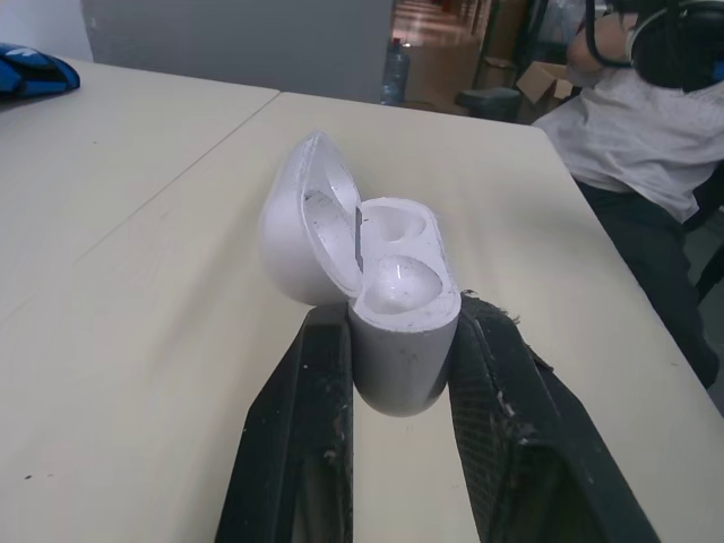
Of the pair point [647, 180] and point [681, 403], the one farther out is point [647, 180].
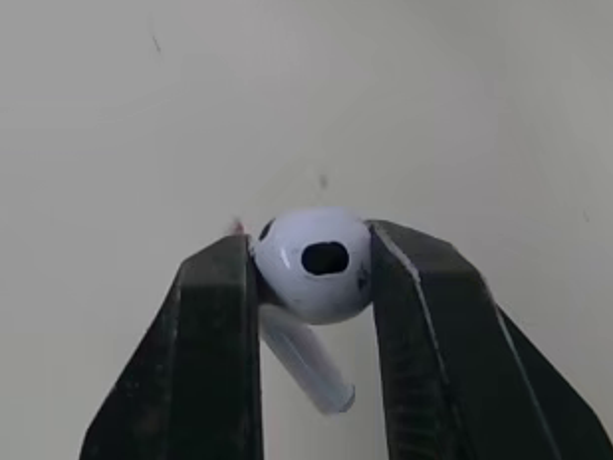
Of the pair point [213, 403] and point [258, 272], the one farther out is point [258, 272].
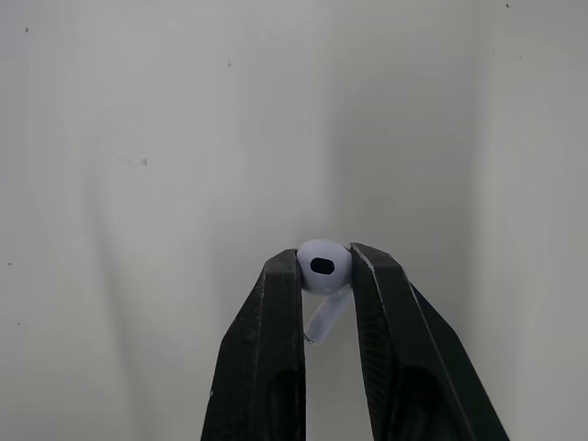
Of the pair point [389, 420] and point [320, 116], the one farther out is point [320, 116].
